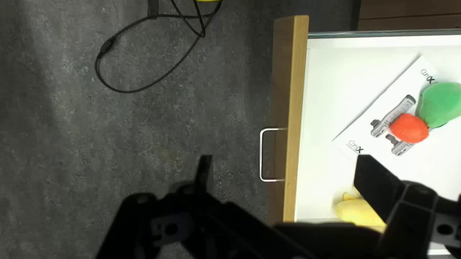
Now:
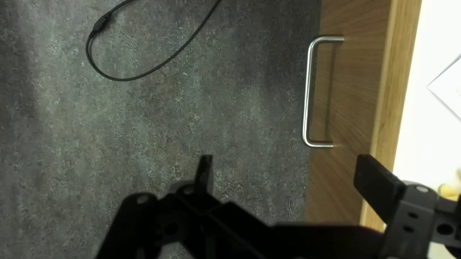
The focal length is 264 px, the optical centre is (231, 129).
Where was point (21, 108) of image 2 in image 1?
[41, 117]
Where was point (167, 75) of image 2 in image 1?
[165, 87]
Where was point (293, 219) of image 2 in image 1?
[275, 199]
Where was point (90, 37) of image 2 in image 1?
[98, 57]
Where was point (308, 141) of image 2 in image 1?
[262, 177]
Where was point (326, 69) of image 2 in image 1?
[272, 137]
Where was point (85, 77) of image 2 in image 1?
[95, 90]
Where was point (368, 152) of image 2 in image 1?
[284, 194]
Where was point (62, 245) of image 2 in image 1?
[84, 227]
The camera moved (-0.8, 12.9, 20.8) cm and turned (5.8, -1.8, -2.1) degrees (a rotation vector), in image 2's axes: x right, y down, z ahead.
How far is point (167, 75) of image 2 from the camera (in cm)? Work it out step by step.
Same point in image 1: (165, 87)
Lens distortion: small
Without the rotation = (165, 87) rotated by (-5.8, 1.8, 2.1) degrees = (176, 112)
Shift in y = 112 − 75 = 37 px
Pixels from centre = 112 − 129 = -17 px
Depth = (focal length × move down − pixels from centre × move ahead) / shift = (264 × 12.9 − (-17) × 20.8) / 37 = (3405.6 − (-353.6)) / 37 = 3759.2 / 37 = 101.6 cm
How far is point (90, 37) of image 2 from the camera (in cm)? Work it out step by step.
Same point in image 1: (98, 57)
Lens distortion: small
Without the rotation = (98, 57) rotated by (-5.8, 1.8, 2.1) degrees = (113, 81)
Shift in y = 81 − 37 = 44 px
Pixels from centre = 81 − 129 = -48 px
Depth = (focal length × move down − pixels from centre × move ahead) / shift = (264 × 12.9 − (-48) × 20.8) / 44 = (3405.6 − (-998.4)) / 44 = 4404 / 44 = 100.1 cm
